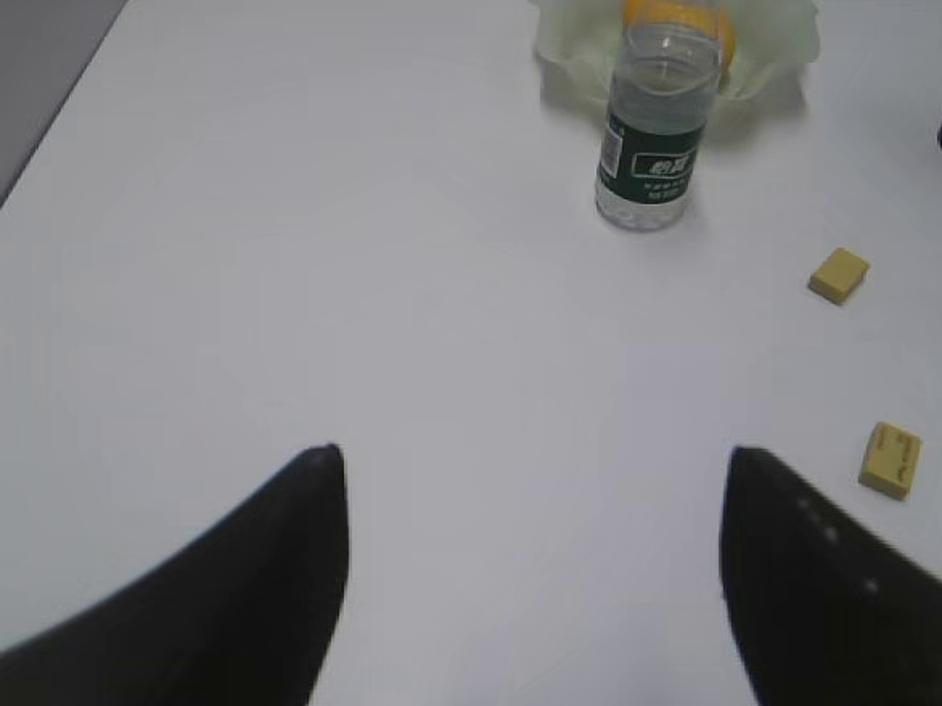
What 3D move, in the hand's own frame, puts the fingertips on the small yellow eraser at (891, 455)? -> right 7.0in, down 5.4in and forward 9.0in
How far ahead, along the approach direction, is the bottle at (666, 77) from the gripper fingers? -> 13.1in
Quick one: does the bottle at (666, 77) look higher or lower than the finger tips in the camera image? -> higher
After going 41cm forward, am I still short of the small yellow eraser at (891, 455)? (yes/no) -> no
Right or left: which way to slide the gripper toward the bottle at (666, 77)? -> right
